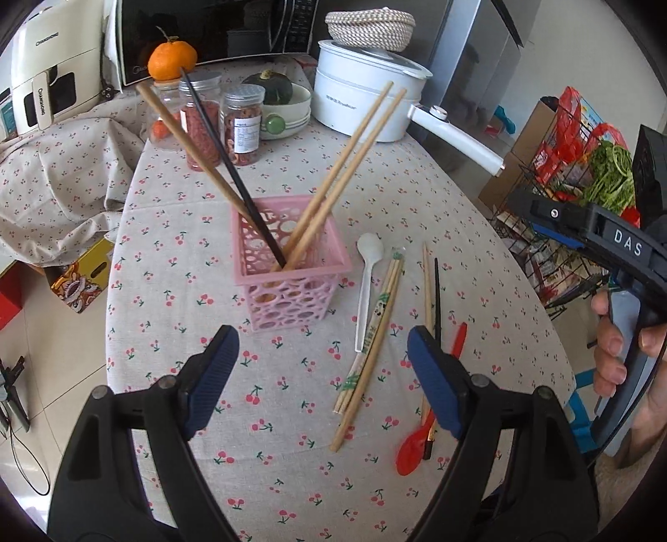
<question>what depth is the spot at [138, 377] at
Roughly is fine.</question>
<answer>about 17 centimeters</answer>
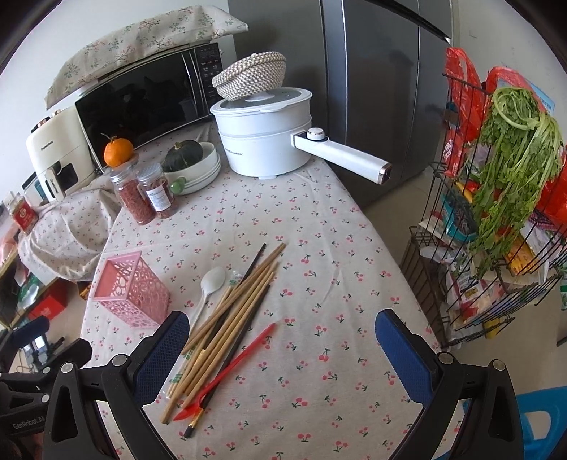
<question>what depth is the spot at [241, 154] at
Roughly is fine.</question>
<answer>about 46 centimeters</answer>
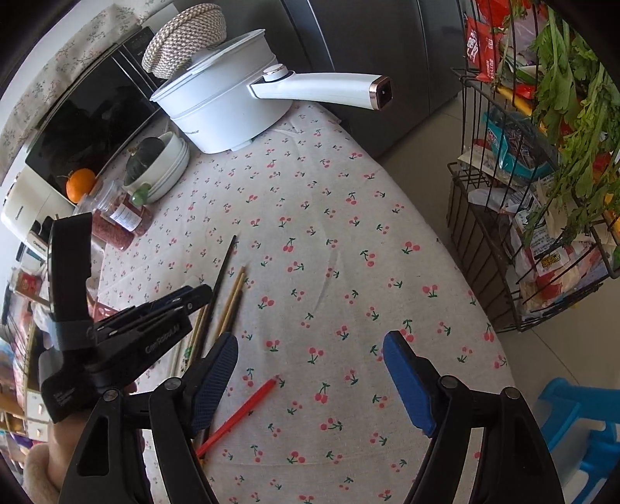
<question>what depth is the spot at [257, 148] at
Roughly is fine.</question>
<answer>about 35 centimeters</answer>
